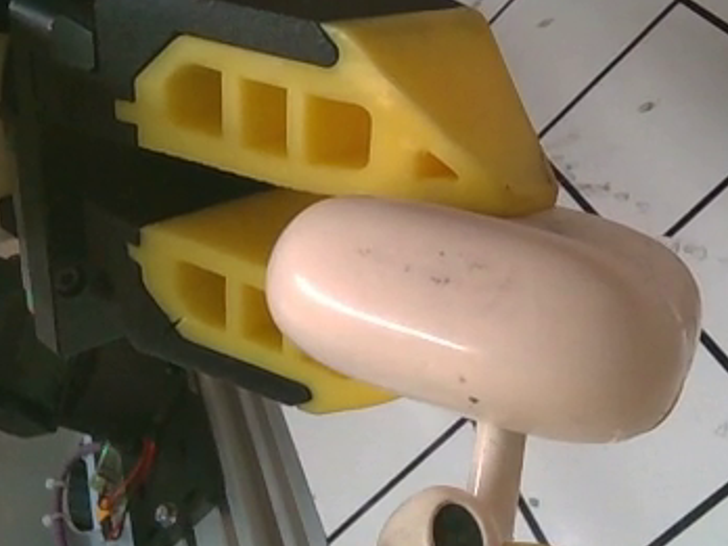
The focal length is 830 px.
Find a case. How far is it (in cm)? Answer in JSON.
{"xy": [475, 321], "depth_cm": 8.5}
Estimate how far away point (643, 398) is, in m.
0.09
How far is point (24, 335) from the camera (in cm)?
43.4
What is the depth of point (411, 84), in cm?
11.4
